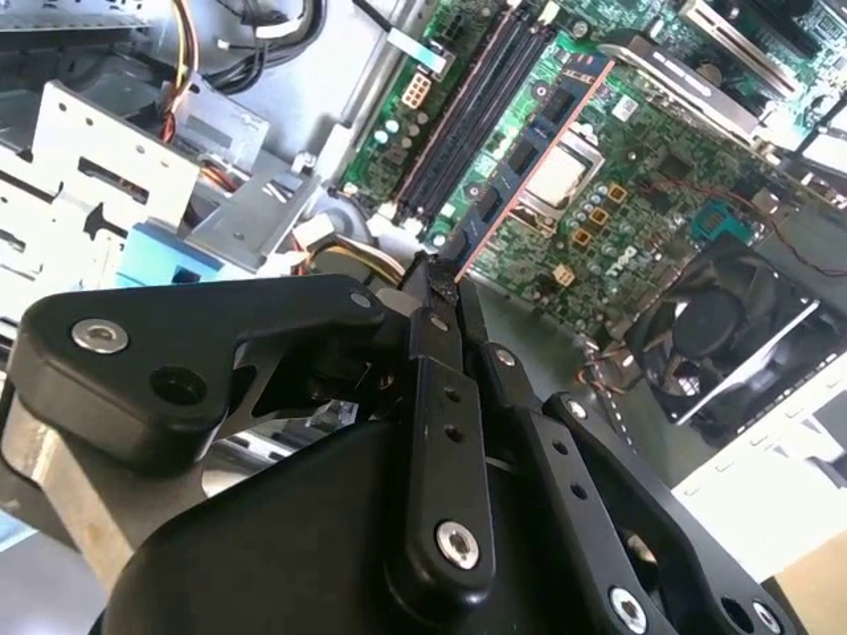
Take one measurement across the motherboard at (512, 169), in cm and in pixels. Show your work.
Actual size ≈ 25.5 cm
Edge pixels: (348, 169), (782, 169)
Apparent size = 782 − 348 = 434 px
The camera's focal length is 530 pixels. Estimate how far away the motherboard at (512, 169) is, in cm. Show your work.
Depth = focal length × actual size ÷ apparent size = 530 × 25.5 ÷ 434 = 31.1 cm
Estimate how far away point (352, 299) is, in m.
0.109
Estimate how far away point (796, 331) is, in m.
0.251
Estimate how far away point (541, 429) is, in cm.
9.4
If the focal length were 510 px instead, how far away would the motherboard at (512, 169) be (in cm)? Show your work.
Depth = focal length × actual size ÷ apparent size = 510 × 25.5 ÷ 434 = 30.0 cm
